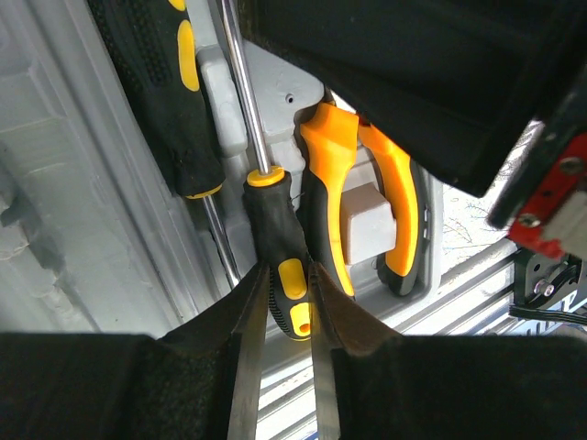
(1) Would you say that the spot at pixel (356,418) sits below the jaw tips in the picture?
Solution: yes
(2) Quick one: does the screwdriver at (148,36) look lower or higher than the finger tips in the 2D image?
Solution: higher
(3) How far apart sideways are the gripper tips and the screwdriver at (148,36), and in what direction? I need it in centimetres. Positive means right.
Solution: -3.6
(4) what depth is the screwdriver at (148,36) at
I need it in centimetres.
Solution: 9.5
